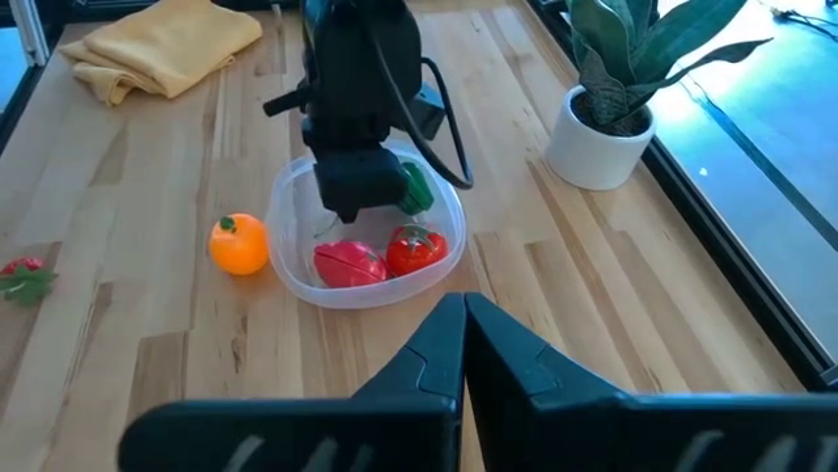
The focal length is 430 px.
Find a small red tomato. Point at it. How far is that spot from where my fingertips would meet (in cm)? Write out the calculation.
Where the fingertips would meet: pixel (464, 310), depth ~ 10.9 cm
Small red tomato: pixel (417, 248), depth ~ 37.9 cm
Forward = object depth - fingertip depth = 37.9 - 10.9 = 27.0 cm
Right of the fingertips ~ -1.6 cm
Down from the fingertips ~ -0.9 cm
Total distance = sqrt(forward**2 + right**2 + down**2) = sqrt(27.0**2 + (-1.6)**2 + (-0.9)**2) = 27.1 cm
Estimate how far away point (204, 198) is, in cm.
44.9
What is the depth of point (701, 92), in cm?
182.2
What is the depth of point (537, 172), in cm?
49.2
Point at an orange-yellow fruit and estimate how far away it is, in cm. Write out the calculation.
Location: (240, 235)
Opposite edges: (238, 214), (238, 274)
Span in the image = 274 - 214 = 60 px
Physical span ~ 5.5 cm
Depth = focal length * physical span / span in the image = 430 * 5.5 / 60 = 39.4 cm
